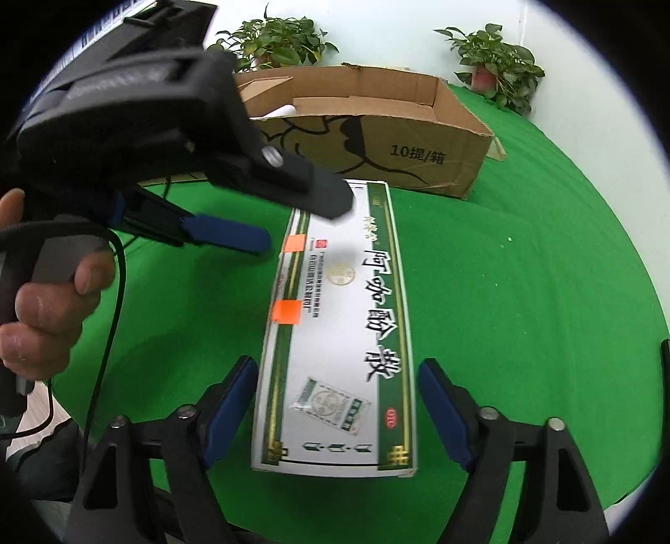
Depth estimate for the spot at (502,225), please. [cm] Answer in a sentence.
It's about 19.6 cm away.
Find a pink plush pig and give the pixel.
I'd need a view that shows the pink plush pig, and this one doesn't.
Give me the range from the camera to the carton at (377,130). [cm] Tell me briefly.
Maybe 16.9 cm.
